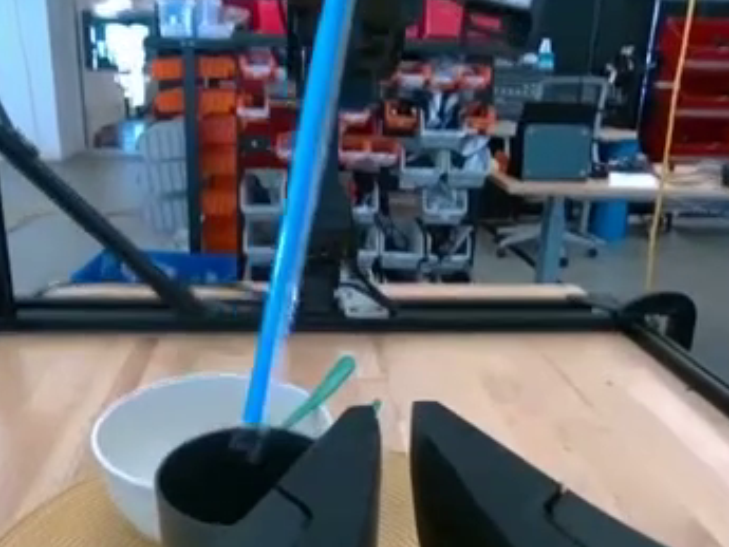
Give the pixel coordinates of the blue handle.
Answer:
(290,203)

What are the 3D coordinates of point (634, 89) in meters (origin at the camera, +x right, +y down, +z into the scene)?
(1.710, -1.163, 4.486)

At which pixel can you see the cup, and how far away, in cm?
(216,482), 29.5 cm

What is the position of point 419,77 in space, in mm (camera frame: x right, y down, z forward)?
(173, -633, 2254)

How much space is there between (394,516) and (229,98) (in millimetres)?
2248

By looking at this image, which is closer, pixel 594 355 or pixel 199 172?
pixel 594 355

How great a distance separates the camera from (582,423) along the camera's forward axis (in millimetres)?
600

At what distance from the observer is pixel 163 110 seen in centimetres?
272.1

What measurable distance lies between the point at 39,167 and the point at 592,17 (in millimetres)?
4528

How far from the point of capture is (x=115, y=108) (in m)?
5.203

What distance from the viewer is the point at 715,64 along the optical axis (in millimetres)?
4556

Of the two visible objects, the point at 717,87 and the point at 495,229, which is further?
the point at 717,87

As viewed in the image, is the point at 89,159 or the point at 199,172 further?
the point at 89,159

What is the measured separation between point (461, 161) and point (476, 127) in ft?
0.404

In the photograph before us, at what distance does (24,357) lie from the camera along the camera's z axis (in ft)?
2.222

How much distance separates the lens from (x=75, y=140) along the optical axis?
5106mm

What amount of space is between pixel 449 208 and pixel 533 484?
2306mm

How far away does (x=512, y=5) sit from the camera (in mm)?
329

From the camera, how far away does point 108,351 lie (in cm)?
69.8
